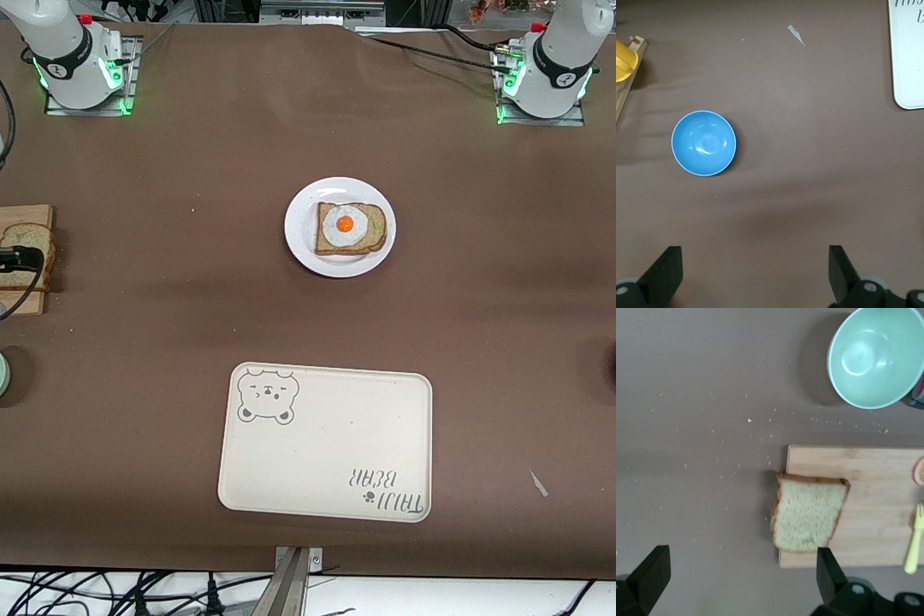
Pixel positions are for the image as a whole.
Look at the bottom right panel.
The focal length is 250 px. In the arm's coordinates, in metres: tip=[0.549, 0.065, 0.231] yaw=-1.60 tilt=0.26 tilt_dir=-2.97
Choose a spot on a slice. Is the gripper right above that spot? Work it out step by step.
Slice: pixel (808, 511)
Where the gripper would land: (745, 445)
Offset right in the image ≈ 0.096 m
Offset up in the image ≈ -0.103 m
Image right, in the arm's axes = (cos(yaw), sin(yaw)) = (cos(-1.60), sin(-1.60)) = (-0.029, -1.000)
Image up, in the arm's axes = (-sin(yaw), cos(yaw)) = (1.000, -0.029)
Move = offset right × image right + offset up × image up = 0.096 × (-0.029, -1.000) + (-0.103) × (1.000, -0.029) = (-0.106, -0.093) m
New position = tip + move = (0.549, 0.065) + (-0.106, -0.093) = (0.443, -0.028) m
Length of the move = √((-0.106)² + (-0.093)²) = 0.141 m
Lined up (within 0.02 m)? 0.141 ≥ 0.02, so no
